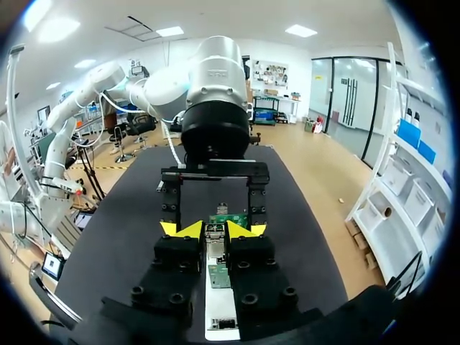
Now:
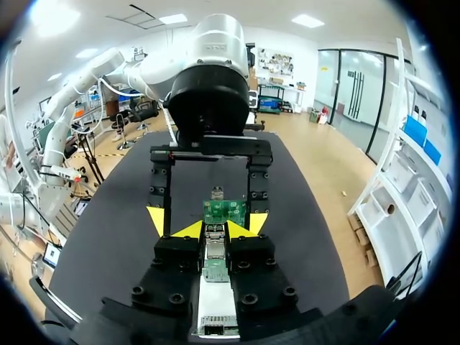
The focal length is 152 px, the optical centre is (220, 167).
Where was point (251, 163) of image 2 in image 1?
[251, 182]
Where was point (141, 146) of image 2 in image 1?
[142, 161]
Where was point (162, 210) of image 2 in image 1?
[174, 225]
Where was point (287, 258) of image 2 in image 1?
[285, 264]
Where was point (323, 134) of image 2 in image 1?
[319, 143]
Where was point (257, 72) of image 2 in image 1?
[252, 84]
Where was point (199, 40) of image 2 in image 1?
[201, 66]
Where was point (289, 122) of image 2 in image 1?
[284, 133]
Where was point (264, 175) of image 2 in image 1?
[262, 192]
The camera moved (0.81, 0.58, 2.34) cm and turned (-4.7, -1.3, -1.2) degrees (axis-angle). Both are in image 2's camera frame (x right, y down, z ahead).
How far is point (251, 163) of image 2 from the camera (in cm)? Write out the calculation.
In image 1: (251, 182)
Lens distortion: small
With the camera's turn undone = (251, 182) rotated by (4.7, 1.3, 1.2) degrees = (254, 170)
Shift in y = 170 - 163 = 7 px, too small to triangulate
Estimated depth: about 15.7 cm
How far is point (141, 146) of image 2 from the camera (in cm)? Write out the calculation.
In image 1: (142, 161)
Lens distortion: too large to triangulate
Estimated depth: about 60.8 cm
